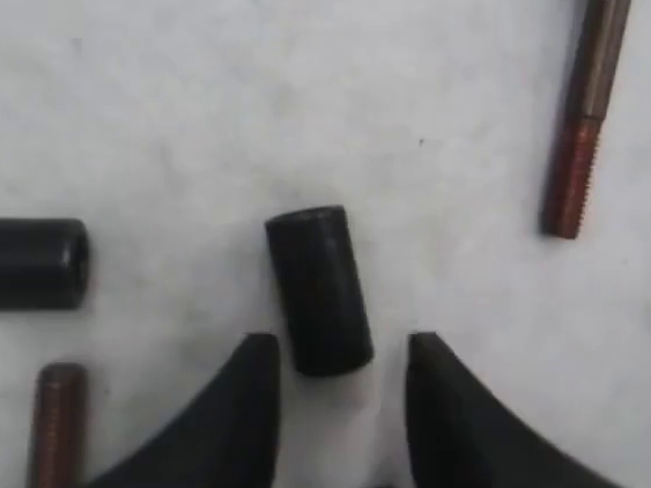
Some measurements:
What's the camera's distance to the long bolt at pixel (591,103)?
~13.4 centimeters
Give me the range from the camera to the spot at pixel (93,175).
~12.4 centimeters
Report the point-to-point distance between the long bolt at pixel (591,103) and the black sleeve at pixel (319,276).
~7.9 centimeters
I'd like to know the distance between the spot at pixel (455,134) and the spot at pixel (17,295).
~10.2 centimeters
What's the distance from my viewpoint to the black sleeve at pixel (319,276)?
~11.8 centimeters
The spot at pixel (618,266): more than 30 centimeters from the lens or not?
no
